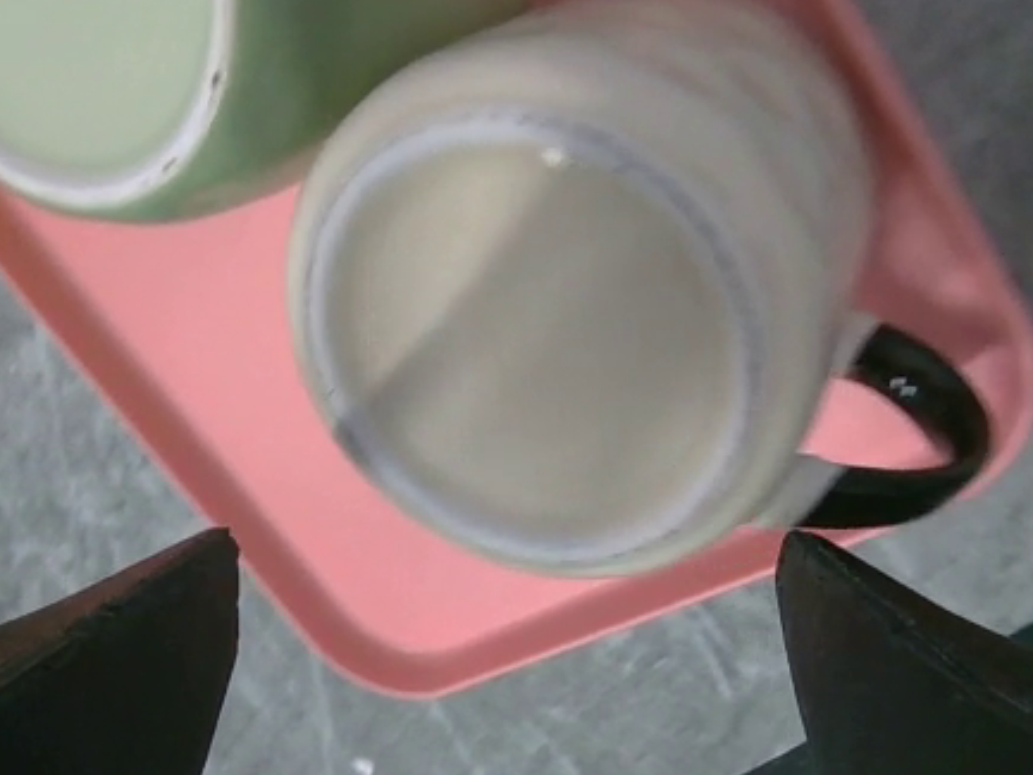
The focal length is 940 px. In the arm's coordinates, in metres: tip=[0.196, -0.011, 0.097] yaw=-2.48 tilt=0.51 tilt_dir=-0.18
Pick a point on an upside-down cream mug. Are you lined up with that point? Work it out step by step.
Upside-down cream mug: pixel (547, 337)
Going straight down, the gripper lands at: (506, 554)
Offset right in the picture ≈ 0.007 m
Offset up in the picture ≈ 0.039 m
Picture right, in the arm's axes = (cos(yaw), sin(yaw)) = (cos(-2.48), sin(-2.48)) = (-0.789, -0.614)
Picture up, in the arm's axes = (-sin(yaw), cos(yaw)) = (0.614, -0.789)
Move = offset right × picture right + offset up × picture up = 0.007 × (-0.789, -0.614) + 0.039 × (0.614, -0.789) = (0.018, -0.035) m
New position = tip + move = (0.196, -0.011) + (0.018, -0.035) = (0.214, -0.046) m
Distance to move = √(0.018² + (-0.035)²) = 0.039 m
Lined up (within 0.02 m)? 0.039 ≥ 0.02, so no
